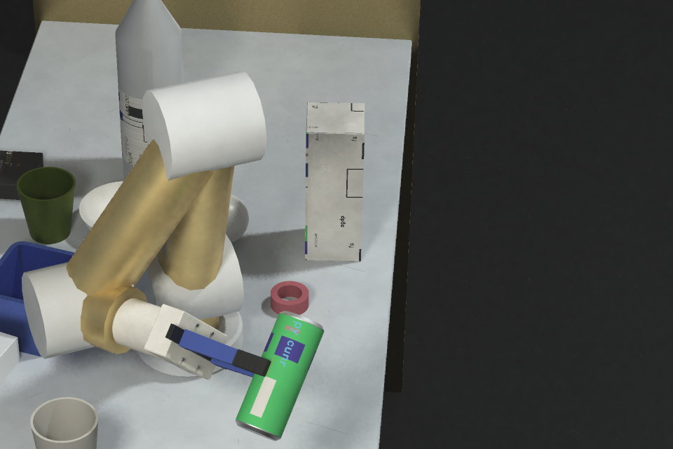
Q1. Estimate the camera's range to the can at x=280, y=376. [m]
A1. Approximately 2.18 m.

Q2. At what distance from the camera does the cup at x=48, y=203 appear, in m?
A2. Approximately 2.66 m.

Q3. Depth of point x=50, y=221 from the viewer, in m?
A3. Approximately 2.69 m.

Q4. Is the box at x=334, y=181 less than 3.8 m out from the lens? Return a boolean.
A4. True

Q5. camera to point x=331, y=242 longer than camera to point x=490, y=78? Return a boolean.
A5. False

